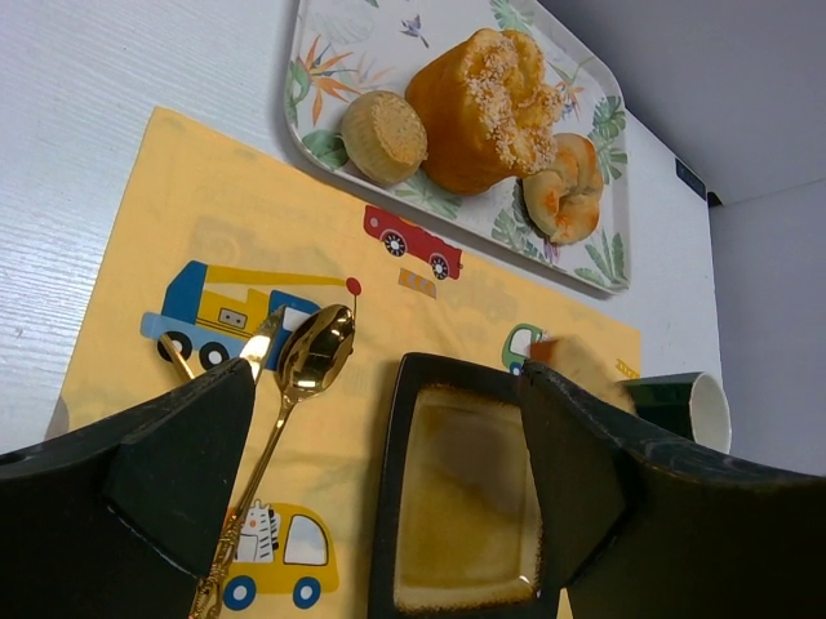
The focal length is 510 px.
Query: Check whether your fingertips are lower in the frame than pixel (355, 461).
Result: no
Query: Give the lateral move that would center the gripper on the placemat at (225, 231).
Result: left by 10.7 centimeters
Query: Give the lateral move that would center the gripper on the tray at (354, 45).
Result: left by 3.6 centimeters
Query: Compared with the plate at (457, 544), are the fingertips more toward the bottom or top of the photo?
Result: top
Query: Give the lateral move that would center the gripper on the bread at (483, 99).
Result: right by 6.0 centimeters
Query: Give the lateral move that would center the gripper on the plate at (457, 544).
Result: right by 4.6 centimeters
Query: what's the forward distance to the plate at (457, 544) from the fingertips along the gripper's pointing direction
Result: around 2.5 centimeters
